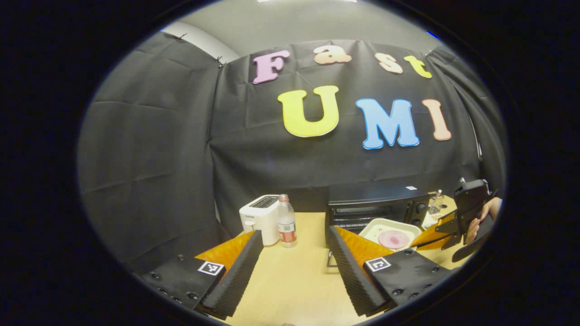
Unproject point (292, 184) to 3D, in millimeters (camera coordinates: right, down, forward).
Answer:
(11, 121, 823)

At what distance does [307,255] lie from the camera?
0.43 meters

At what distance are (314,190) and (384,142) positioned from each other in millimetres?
505

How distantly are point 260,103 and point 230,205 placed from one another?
32.24 inches

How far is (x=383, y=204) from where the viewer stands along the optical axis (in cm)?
36.5

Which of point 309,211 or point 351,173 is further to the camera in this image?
point 309,211

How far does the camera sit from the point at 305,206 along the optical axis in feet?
2.71

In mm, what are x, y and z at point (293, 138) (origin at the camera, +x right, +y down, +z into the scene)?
(21, -175, 785)

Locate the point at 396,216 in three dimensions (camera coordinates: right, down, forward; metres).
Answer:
(0.419, 0.226, 0.428)

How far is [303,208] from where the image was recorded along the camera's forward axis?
0.83 m

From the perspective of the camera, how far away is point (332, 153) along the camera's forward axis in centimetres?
75.2

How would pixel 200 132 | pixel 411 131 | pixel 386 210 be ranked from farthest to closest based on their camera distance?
pixel 200 132
pixel 411 131
pixel 386 210

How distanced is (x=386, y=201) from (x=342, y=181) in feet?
1.30

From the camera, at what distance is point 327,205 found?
0.43m

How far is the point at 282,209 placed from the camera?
0.47 metres

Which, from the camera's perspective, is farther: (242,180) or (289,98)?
(242,180)

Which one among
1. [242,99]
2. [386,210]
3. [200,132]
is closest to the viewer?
[386,210]

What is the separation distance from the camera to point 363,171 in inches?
28.29

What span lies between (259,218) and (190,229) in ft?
1.76

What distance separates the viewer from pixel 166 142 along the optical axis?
56.0cm

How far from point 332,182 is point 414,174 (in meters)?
0.52

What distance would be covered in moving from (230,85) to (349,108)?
887 millimetres
